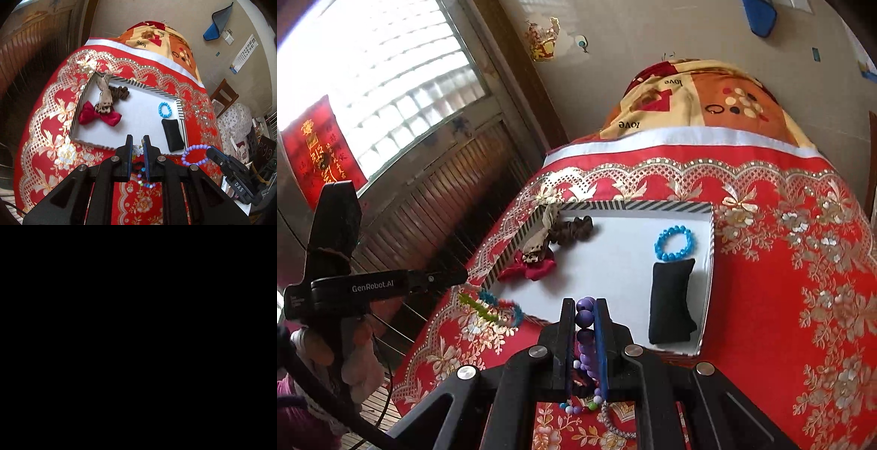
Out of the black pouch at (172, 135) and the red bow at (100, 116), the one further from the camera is the black pouch.
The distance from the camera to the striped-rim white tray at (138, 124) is 31.3cm.
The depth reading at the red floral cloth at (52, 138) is 19.9cm.
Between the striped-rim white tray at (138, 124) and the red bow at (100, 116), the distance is 11.4cm.
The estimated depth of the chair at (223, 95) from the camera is 90.2cm.
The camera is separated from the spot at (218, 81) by 85.0cm.
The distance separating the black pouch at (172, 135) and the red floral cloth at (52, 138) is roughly 33.6cm.
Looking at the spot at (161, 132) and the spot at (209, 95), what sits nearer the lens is the spot at (161, 132).
